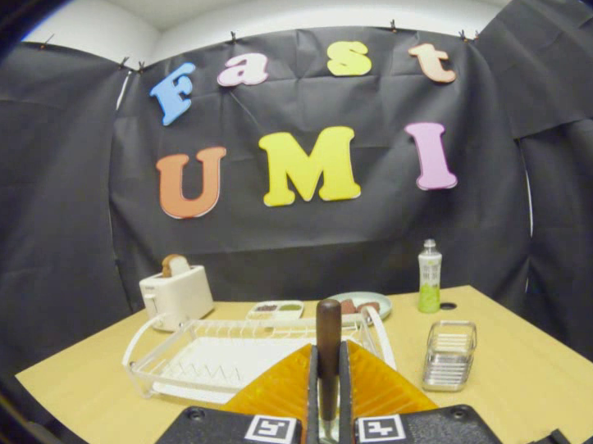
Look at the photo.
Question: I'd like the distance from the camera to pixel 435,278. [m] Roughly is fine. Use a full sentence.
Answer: Pixel 435,278 has a depth from the camera of 0.58 m.

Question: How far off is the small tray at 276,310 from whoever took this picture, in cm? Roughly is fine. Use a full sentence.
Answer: The small tray at 276,310 has a depth from the camera of 70 cm.

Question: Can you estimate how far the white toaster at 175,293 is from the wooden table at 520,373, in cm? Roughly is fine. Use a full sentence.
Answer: The wooden table at 520,373 and the white toaster at 175,293 sit about 77 cm from each other.

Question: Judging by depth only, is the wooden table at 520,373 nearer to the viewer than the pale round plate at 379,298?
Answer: yep

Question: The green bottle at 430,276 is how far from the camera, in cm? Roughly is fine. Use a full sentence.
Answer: Seen from the camera, the green bottle at 430,276 lies at a depth of 58 cm.

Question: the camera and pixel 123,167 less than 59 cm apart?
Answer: nope

